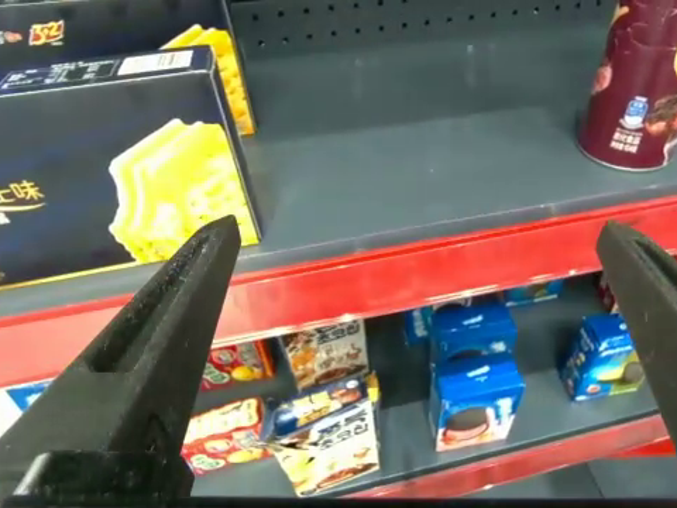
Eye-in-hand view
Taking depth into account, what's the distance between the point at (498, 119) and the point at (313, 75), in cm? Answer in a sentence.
That's roughly 17.2 centimeters.
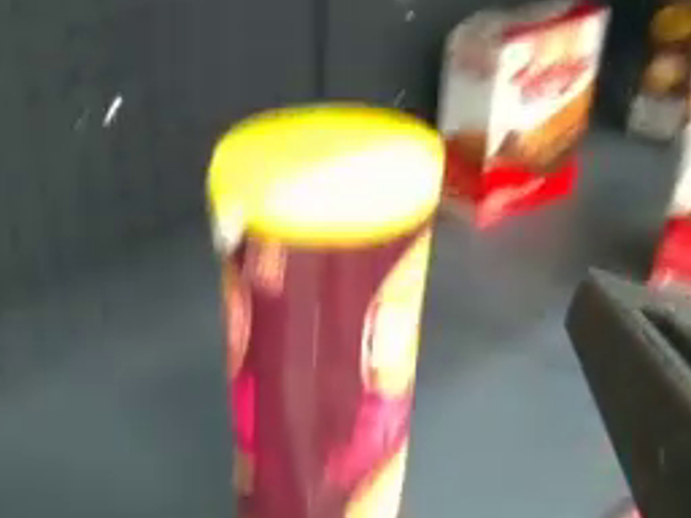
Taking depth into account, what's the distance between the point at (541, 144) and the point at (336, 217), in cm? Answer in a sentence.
That's roughly 45.4 centimeters.
